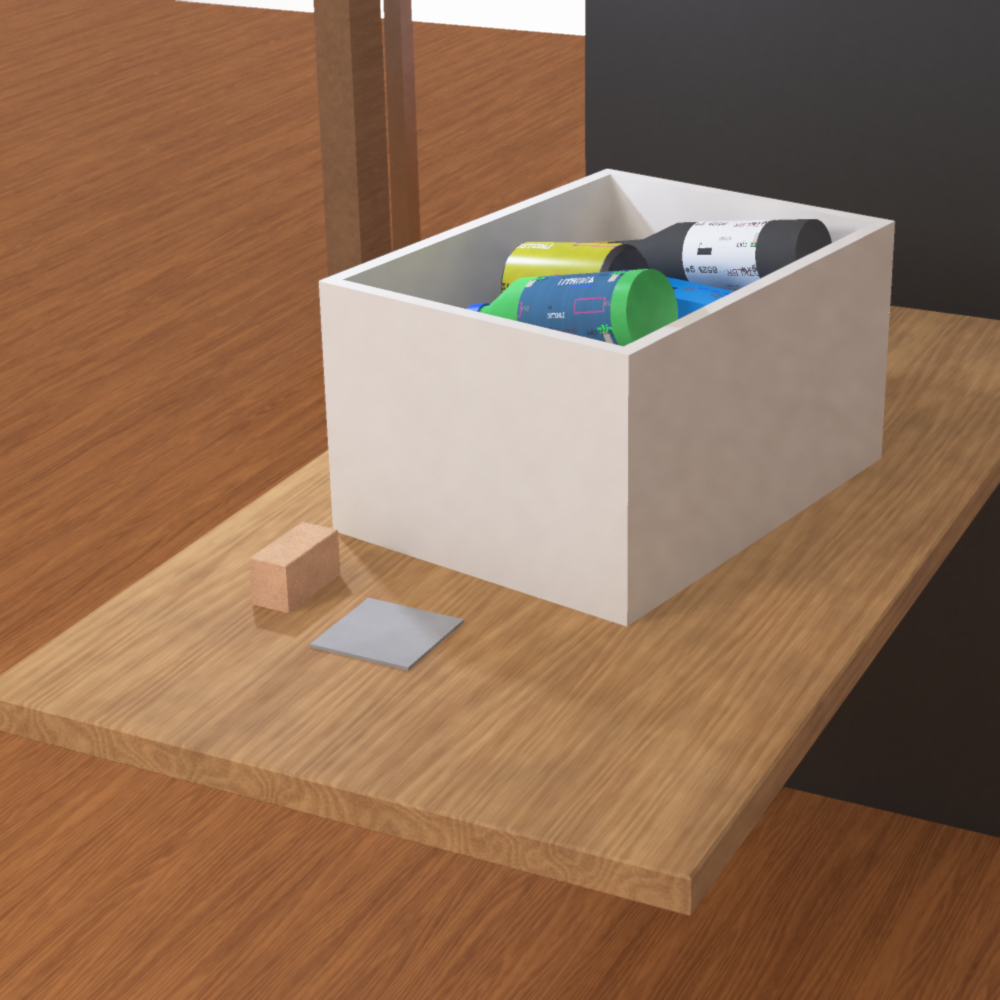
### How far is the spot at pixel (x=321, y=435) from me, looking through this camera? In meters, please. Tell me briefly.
Estimated at 3.65 metres.

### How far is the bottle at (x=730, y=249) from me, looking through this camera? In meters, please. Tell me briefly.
Estimated at 1.84 metres.

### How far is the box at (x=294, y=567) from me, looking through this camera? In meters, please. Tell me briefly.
Estimated at 1.66 metres.

